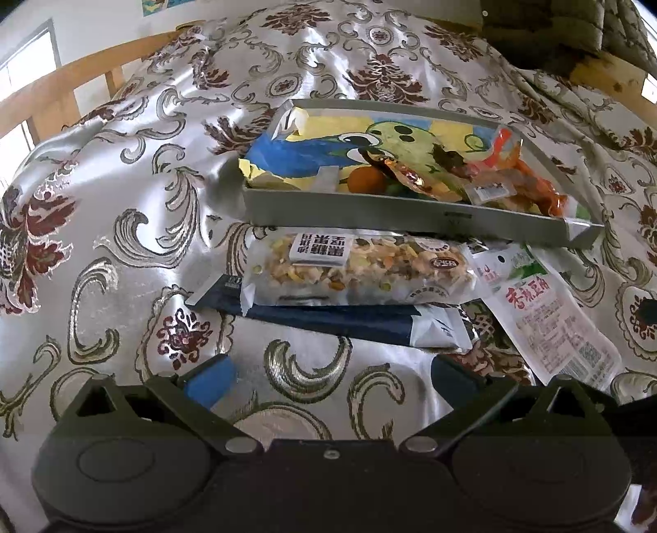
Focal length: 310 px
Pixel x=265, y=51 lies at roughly 47.4 cm from the camera.
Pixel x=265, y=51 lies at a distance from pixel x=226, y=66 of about 8.4 cm.
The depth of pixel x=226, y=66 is 47.7 cm.
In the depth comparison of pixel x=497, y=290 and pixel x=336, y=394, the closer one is pixel x=336, y=394.
